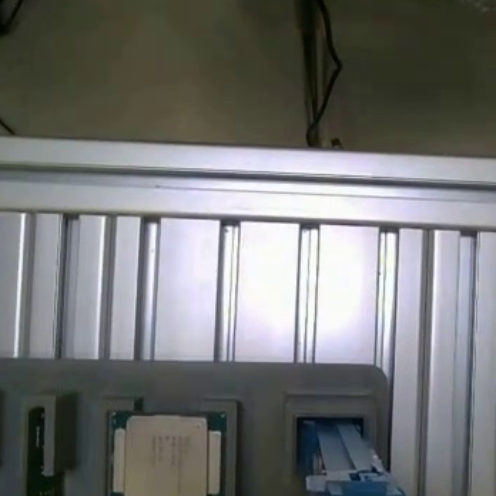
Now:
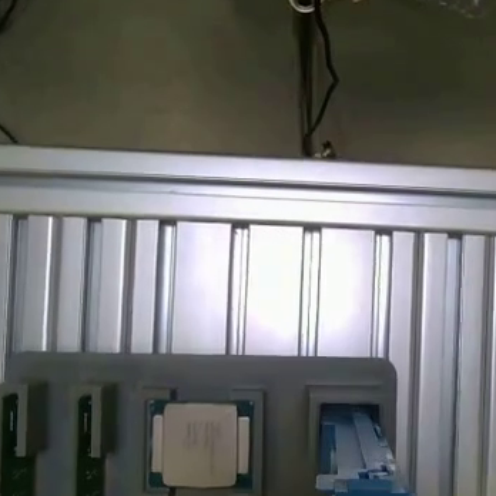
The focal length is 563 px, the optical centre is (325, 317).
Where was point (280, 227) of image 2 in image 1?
[274, 224]
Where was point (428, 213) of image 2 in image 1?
[438, 208]
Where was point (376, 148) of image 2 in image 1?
[388, 147]
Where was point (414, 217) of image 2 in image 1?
[422, 212]
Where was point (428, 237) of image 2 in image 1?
[438, 234]
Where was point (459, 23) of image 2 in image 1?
[473, 18]
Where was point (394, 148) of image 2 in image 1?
[406, 147]
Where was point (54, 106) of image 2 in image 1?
[61, 106]
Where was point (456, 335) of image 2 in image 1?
[470, 343]
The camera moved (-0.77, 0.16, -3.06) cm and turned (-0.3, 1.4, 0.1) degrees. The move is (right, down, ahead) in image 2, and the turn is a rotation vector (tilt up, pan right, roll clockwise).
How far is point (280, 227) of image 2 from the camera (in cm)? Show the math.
Same point in image 1: (274, 224)
Lens distortion: small
Without the rotation = (274, 224) rotated by (0.3, -1.4, -0.1) degrees = (260, 221)
Parallax in x = 260 - 280 = -20 px
Pixels from centre = 260 - 325 = -65 px
Depth = (focal length * move right - pixels from centre * move ahead) / parallax = (563 * (-0.77) - (-65) * (-3.06)) / (-20) = (-433.51 - 198.9) / (-20) = -632.41 / (-20) = 31.6 cm
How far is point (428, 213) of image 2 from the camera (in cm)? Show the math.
Same point in image 1: (438, 208)
Lens distortion: small
Without the rotation = (438, 208) rotated by (0.3, -1.4, -0.1) degrees = (424, 205)
Parallax in y = 205 - 213 = -8 px, too small to triangulate
Depth ~ 31.8 cm
